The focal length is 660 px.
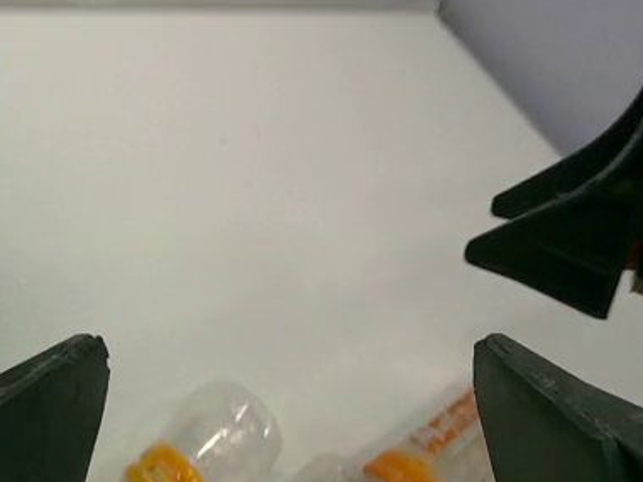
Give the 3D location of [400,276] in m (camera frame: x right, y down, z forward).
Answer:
(0.071, 0.033, 0.604)

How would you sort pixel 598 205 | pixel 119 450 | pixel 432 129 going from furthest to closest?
1. pixel 432 129
2. pixel 119 450
3. pixel 598 205

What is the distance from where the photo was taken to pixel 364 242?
0.61 meters

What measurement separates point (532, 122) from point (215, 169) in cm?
48.5

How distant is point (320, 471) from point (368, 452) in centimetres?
9.0

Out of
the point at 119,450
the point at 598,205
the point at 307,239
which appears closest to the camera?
the point at 598,205

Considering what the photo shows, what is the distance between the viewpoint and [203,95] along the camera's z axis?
65.8 centimetres

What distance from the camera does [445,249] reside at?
2.144 feet

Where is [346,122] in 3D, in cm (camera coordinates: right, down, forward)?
(2.6, -12.8, 72.3)

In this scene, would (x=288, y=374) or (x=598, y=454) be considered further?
(x=288, y=374)

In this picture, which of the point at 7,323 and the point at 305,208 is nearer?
the point at 7,323

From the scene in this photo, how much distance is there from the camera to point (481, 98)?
2.878 feet

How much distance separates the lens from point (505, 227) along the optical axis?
34.0 cm

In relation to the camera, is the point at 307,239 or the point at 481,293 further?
the point at 481,293

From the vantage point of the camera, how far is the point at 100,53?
63.9cm

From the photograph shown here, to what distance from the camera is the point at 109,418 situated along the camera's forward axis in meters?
0.42

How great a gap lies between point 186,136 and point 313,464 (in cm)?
33.7

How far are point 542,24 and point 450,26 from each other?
16.6cm

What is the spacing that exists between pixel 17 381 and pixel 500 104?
85.4 cm

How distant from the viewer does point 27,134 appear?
540mm

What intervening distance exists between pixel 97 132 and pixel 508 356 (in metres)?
0.51

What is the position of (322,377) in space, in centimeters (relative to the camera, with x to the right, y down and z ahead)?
(0.1, 10.5, 50.2)

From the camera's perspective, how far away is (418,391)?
1.738ft
